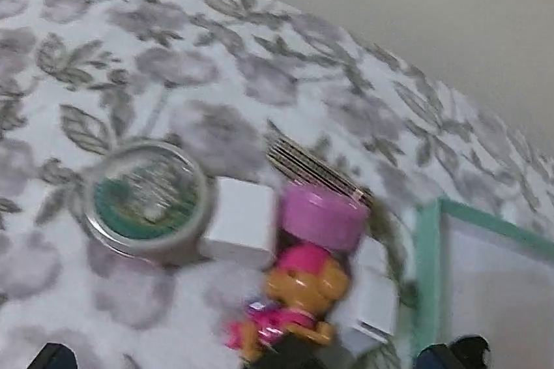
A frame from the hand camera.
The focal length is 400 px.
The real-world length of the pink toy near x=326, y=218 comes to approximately 2.0 inches.
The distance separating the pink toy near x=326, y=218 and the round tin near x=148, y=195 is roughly 3.9 inches.
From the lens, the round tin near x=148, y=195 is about 8.5 inches away.
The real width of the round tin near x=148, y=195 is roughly 2.8 inches.
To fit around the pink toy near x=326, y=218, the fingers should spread 1.2 inches.
